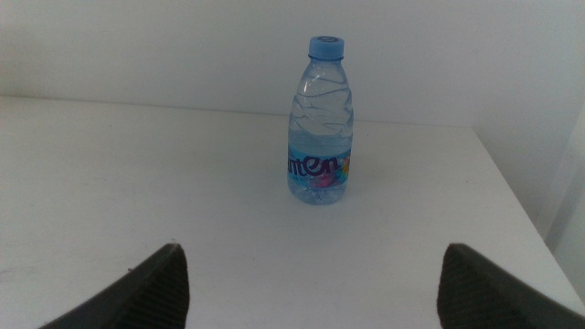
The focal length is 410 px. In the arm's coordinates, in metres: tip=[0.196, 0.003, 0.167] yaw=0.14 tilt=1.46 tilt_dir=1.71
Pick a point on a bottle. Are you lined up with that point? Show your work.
Bottle: at (322, 112)
Going straight down, the gripper lands: below the image
Gap right in the image ≈ 0.021 m
Gap up in the image ≈ 0.280 m
Image right, in the arm's axes = (cos(yaw), sin(yaw)) = (cos(0.14), sin(0.14)) = (0.990, 0.140)
Image up, in the arm's axes = (-sin(yaw), cos(yaw)) = (-0.140, 0.990)
Move = gap right × image right + gap up × image up = 0.021 × (0.990, 0.140) + 0.280 × (-0.140, 0.990) = (-0.018, 0.280) m
Target = tip + move = (0.196, 0.003) + (-0.018, 0.280) = (0.178, 0.283) m
Distance to move = √((-0.018)² + 0.280²) = 0.281 m
Lined up (within 0.02 m)? 0.281 ≥ 0.02, so no
